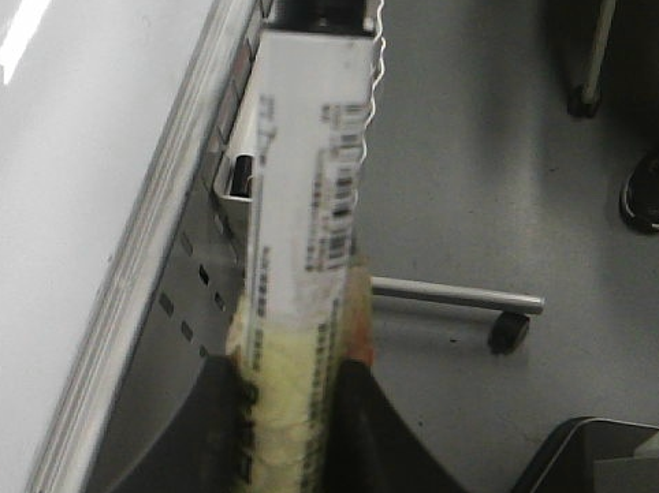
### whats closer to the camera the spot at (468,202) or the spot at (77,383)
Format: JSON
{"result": "spot at (77,383)"}

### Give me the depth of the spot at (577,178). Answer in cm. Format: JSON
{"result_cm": 120.1}

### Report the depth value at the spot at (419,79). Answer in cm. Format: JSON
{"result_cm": 130.8}

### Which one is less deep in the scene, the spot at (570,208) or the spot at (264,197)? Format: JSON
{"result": "spot at (264,197)"}

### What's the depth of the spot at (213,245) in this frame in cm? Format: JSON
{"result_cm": 45.5}

